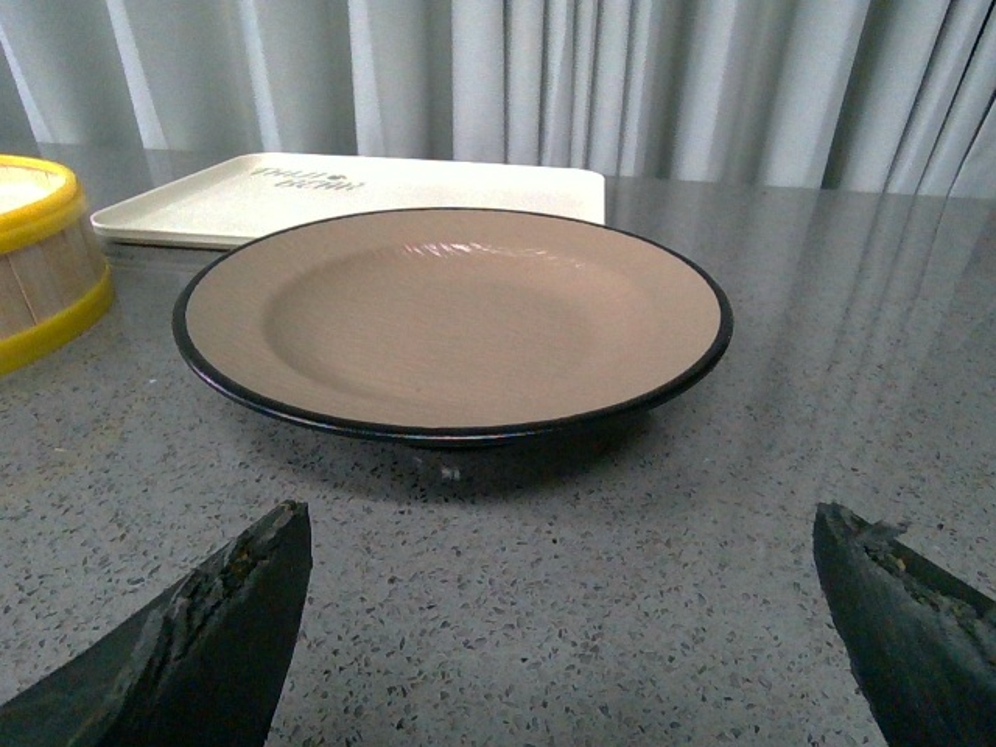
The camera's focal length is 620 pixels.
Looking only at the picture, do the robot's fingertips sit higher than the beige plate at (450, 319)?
No.
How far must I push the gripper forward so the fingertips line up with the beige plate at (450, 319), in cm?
In the pointing direction, the distance still to close between the jaws and the beige plate at (450, 319) is 19.8 cm.
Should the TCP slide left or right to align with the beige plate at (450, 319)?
The lateral correction needed for the beige plate at (450, 319) is to the left.
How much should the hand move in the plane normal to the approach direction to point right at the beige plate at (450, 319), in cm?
To line the gripper up with the beige plate at (450, 319) in its own frame, it should move 3.2 cm left and 5.4 cm down.
